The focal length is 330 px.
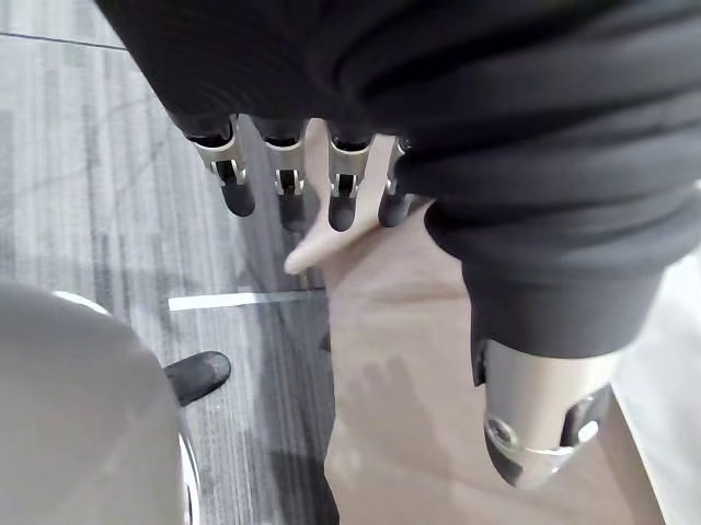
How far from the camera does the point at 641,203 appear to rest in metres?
0.05

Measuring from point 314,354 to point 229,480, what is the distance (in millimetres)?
241

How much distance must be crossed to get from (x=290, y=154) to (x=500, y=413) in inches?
5.24

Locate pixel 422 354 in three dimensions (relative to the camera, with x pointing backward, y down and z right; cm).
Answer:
(-29.8, 7.4, 5.6)

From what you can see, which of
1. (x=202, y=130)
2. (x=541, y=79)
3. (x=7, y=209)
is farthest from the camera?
(x=7, y=209)

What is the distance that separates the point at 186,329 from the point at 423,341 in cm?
44.2

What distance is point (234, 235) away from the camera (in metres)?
0.63

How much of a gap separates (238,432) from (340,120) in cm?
60.8

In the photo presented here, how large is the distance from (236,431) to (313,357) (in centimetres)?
17.8

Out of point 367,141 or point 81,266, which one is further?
point 81,266

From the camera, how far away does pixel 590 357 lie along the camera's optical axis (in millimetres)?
61

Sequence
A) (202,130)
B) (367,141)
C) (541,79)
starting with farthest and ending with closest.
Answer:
(367,141) > (202,130) > (541,79)

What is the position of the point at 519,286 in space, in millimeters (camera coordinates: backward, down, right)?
(-58, 2, 28)

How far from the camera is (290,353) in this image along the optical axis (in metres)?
0.62

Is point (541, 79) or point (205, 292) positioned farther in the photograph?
point (205, 292)

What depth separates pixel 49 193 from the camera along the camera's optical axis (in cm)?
52.3

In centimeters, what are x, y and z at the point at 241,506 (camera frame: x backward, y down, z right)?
(-54.1, 38.1, -19.2)

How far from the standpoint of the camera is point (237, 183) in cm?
15.5

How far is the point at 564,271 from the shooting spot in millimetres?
53

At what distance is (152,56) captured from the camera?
2.78 inches

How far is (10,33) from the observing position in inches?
20.88

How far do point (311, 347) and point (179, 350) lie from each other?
226mm
